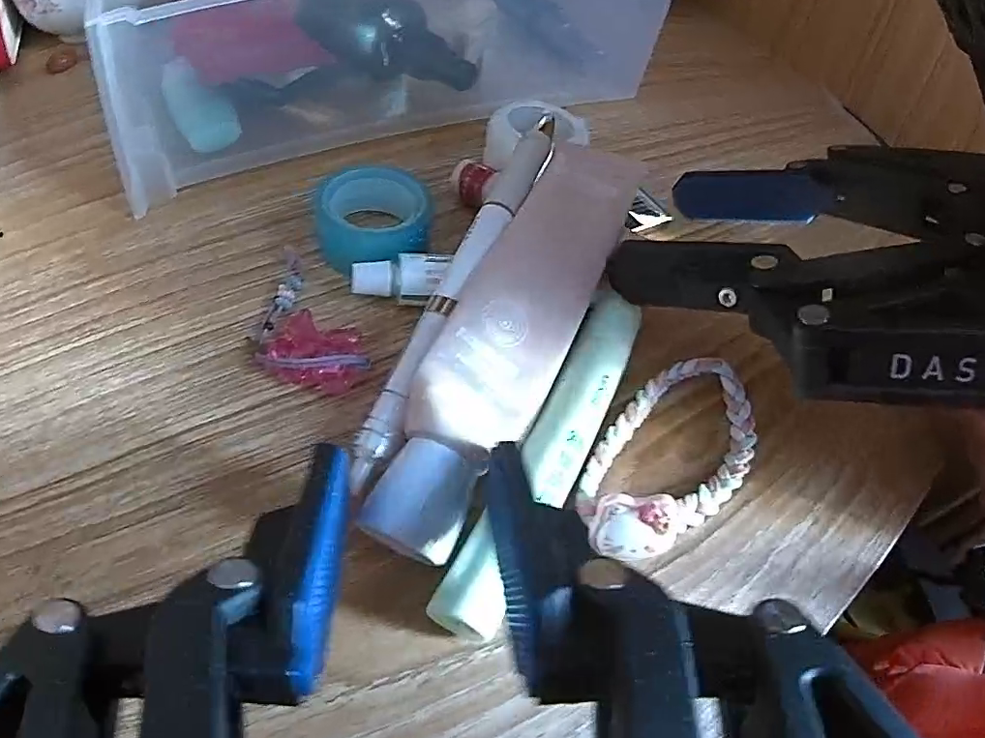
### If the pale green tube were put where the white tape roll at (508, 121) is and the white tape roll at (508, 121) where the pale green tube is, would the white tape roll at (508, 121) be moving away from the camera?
no

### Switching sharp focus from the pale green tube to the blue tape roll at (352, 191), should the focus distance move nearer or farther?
farther

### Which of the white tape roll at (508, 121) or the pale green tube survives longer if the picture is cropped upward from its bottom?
the white tape roll

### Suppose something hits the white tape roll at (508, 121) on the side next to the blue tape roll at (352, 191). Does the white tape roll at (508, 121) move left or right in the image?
right

